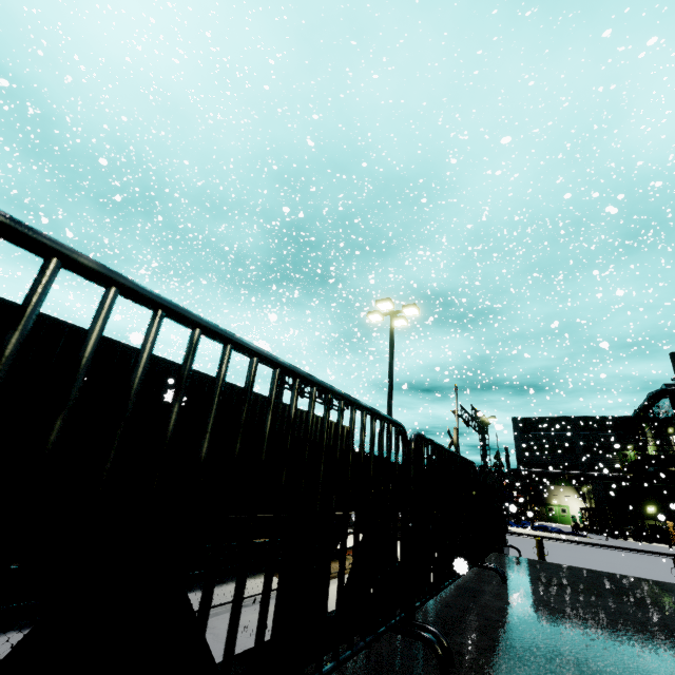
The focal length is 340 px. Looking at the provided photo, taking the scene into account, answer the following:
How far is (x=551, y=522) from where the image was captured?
158ft

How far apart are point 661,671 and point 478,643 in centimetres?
82

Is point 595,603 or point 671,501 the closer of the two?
point 595,603

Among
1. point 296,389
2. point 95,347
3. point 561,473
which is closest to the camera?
point 95,347

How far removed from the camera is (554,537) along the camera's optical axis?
2502 centimetres

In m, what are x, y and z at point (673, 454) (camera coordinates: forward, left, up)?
(36.62, -36.45, -12.65)

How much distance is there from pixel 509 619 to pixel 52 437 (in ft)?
8.77

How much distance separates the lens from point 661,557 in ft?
71.2

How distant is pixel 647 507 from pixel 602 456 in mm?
17277

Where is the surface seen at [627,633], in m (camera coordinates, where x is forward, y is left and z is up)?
(2.04, -1.75, -1.78)

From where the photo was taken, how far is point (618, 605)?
2.62m

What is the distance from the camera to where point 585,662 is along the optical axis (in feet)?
5.21

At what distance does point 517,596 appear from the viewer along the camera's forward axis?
8.52 ft

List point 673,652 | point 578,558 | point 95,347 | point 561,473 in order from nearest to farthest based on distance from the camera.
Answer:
1. point 95,347
2. point 673,652
3. point 578,558
4. point 561,473

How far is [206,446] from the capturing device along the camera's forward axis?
737 mm

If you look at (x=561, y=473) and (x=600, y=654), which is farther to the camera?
(x=561, y=473)

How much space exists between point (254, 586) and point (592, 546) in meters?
27.1

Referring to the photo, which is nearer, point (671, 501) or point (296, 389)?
point (296, 389)

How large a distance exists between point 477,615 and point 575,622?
2.11 feet

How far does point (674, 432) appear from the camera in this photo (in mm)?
35188

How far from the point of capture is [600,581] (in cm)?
344

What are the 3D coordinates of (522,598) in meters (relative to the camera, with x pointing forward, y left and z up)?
(2.55, -1.40, -1.98)

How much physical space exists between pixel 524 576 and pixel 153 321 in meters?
4.21
